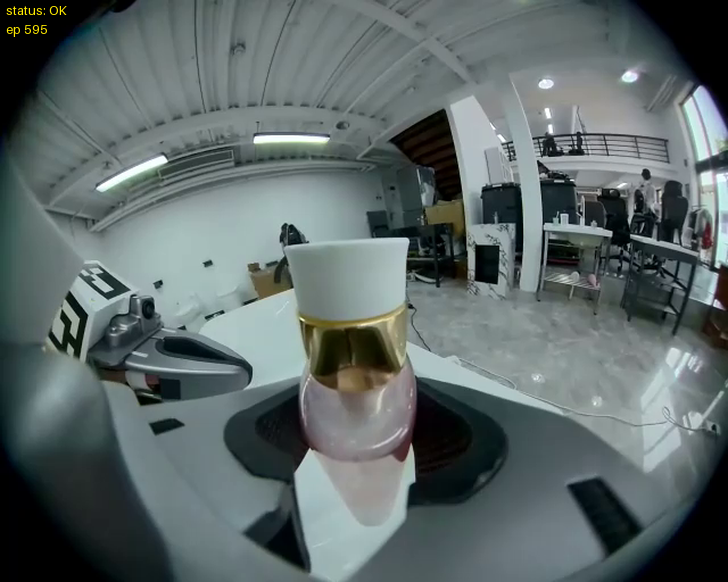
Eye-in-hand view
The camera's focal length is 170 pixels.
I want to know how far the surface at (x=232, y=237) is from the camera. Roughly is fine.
2.8 m
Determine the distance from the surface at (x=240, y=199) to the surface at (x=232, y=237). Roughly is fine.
0.8 m
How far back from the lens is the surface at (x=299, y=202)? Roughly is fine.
3.3 m
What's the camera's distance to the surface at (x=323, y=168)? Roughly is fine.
3.3 m
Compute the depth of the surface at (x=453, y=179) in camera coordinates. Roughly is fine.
3.4 m
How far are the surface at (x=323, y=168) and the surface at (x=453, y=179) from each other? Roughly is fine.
3.0 m
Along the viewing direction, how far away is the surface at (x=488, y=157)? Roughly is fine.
2.3 m
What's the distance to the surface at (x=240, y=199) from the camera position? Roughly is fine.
2.7 m
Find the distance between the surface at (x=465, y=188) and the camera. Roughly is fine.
2.1 m
